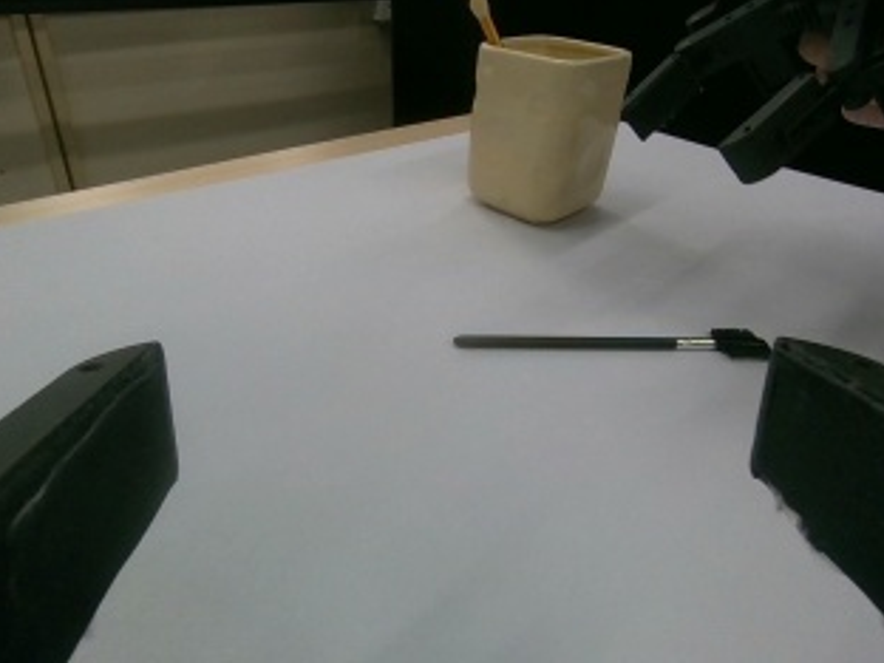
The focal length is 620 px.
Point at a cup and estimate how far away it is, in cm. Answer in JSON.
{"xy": [545, 123], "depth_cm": 38.9}
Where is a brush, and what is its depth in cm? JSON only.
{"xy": [593, 341], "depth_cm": 30.9}
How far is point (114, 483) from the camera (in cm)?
7.8
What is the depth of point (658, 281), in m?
0.37
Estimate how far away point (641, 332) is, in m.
0.33
